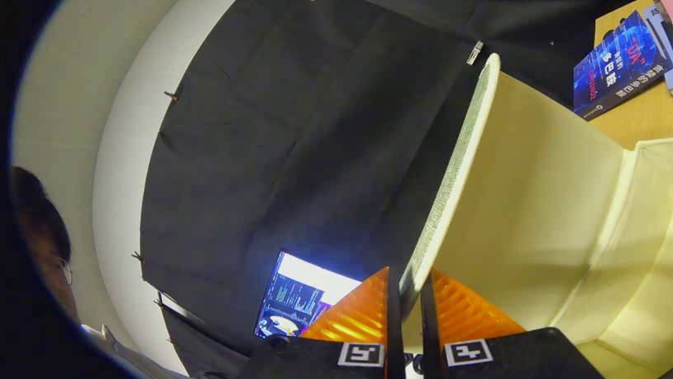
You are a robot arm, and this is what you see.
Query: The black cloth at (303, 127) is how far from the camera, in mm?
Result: ~987 mm.
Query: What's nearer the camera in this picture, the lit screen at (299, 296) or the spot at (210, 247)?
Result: The lit screen at (299, 296).
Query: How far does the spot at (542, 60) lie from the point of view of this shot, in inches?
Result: ~27.1 in.
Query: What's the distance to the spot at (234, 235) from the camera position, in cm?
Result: ~108.0 cm.
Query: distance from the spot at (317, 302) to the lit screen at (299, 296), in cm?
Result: ~5.6 cm.
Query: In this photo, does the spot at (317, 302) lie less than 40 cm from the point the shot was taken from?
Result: No.
